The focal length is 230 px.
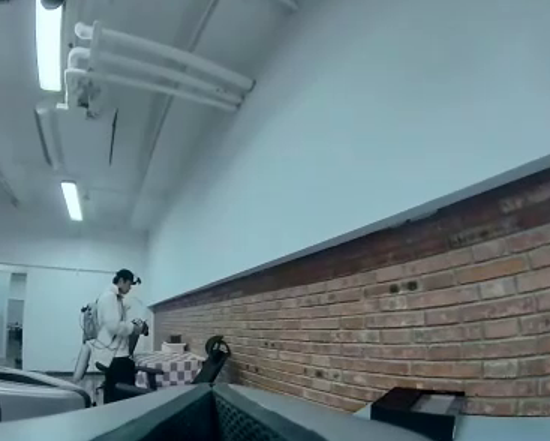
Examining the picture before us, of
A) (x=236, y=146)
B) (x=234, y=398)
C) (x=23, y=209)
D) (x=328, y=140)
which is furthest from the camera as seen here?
(x=23, y=209)

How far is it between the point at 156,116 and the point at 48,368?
4.65 m

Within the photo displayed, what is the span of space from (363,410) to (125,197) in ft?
13.57

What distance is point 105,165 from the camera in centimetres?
209.9

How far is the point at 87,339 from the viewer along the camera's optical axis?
1387 millimetres

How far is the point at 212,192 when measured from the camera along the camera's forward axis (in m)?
1.99

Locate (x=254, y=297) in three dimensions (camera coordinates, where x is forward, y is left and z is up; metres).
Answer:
(1.465, 0.127, -0.516)

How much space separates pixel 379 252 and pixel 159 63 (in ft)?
7.09

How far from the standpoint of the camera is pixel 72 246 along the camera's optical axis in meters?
3.27

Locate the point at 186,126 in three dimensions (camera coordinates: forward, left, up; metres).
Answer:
(2.375, 0.921, 1.081)

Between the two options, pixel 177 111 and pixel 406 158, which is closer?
pixel 406 158

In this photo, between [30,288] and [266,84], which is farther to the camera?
[30,288]

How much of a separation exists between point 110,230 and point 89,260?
2.601 feet

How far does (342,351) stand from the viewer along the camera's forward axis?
0.91 m

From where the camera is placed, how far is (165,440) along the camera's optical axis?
0.153 feet

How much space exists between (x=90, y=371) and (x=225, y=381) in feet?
12.04

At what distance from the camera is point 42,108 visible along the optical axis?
1.25m

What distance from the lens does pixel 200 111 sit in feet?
7.42

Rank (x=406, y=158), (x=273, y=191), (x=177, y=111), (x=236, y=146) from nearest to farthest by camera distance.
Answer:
(x=406, y=158), (x=273, y=191), (x=236, y=146), (x=177, y=111)

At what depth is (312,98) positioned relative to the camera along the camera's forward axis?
1194mm

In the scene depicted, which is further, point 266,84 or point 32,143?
point 32,143

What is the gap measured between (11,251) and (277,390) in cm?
506.3

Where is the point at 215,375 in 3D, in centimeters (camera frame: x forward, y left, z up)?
(107.3, 30.8, -89.2)
